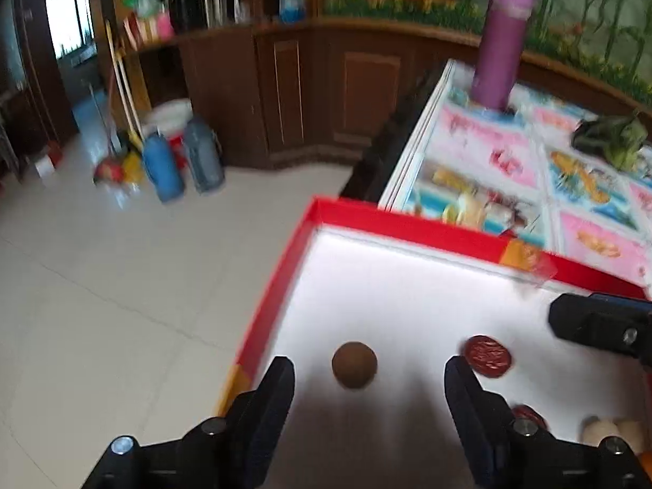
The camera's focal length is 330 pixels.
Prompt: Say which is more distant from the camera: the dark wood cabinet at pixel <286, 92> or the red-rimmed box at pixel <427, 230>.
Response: The dark wood cabinet

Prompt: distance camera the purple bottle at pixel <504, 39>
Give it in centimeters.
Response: 31.2 cm

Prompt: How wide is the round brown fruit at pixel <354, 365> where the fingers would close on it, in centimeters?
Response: 2.2 cm

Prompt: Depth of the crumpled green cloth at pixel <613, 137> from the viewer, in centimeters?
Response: 31.1 cm

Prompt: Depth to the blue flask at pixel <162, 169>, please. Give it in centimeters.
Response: 116.5 cm

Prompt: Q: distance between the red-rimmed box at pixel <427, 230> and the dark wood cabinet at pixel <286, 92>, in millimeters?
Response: 1285 mm

